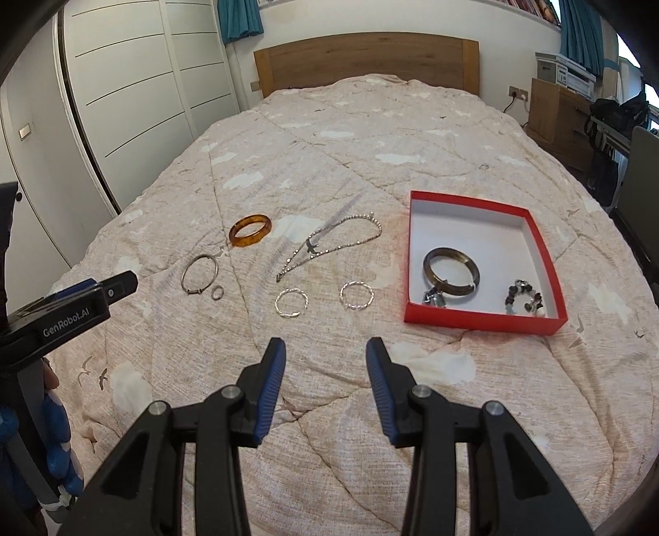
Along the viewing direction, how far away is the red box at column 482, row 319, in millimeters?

I'd say 219mm.

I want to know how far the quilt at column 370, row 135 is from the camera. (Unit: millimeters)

It's about 672mm away.

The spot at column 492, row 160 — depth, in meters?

Approximately 0.520m.

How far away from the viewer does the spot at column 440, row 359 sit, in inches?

8.4in.

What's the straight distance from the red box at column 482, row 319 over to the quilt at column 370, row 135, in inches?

Best guess: 25.8in.

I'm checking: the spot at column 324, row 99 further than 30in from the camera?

yes

